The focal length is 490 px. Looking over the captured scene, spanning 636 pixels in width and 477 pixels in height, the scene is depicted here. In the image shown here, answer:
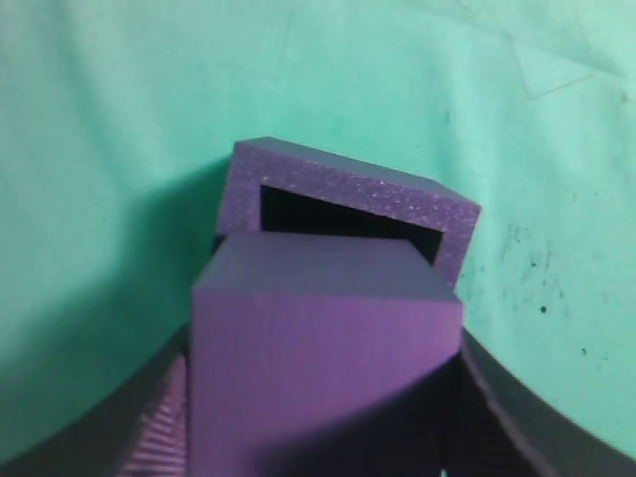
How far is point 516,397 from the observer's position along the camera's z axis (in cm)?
8.4

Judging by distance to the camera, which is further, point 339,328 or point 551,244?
point 551,244

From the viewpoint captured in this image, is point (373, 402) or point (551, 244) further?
point (551, 244)

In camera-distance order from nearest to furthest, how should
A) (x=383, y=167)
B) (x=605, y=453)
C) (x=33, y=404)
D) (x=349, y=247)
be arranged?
(x=605, y=453) < (x=349, y=247) < (x=383, y=167) < (x=33, y=404)

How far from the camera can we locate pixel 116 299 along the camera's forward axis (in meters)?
0.246

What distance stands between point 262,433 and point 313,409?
0.036 feet

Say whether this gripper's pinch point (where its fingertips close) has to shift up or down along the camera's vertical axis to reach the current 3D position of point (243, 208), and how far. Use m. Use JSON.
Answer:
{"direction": "up", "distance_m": 0.029}

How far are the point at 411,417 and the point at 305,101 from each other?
159mm

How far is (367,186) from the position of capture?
0.153 meters

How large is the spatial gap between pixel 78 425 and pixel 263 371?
1.31 inches

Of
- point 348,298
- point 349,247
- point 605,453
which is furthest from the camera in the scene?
point 349,247

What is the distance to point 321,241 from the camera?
0.145m

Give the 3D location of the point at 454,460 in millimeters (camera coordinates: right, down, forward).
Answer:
(28, 49, 101)

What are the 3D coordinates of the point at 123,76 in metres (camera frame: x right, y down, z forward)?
(-0.091, -0.067, 0.227)

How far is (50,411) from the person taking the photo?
25.8 centimetres

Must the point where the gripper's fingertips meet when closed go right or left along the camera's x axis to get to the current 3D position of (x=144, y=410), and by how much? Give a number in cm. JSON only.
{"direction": "left", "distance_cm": 2.7}

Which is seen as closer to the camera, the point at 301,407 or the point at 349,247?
the point at 301,407

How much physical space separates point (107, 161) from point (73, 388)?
0.395ft

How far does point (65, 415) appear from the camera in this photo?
0.846 ft

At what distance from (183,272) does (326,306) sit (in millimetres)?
162

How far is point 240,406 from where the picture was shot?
0.097 m

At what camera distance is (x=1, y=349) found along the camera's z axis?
9.94 inches

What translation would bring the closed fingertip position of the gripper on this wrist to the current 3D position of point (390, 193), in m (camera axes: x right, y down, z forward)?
(0.023, -0.034, 0.033)

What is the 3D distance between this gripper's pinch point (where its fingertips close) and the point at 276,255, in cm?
1.9

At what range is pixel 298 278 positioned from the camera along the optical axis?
105 millimetres

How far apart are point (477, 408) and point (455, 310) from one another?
19 millimetres

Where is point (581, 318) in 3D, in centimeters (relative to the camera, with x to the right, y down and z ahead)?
(12.7, 4.8, 23.9)
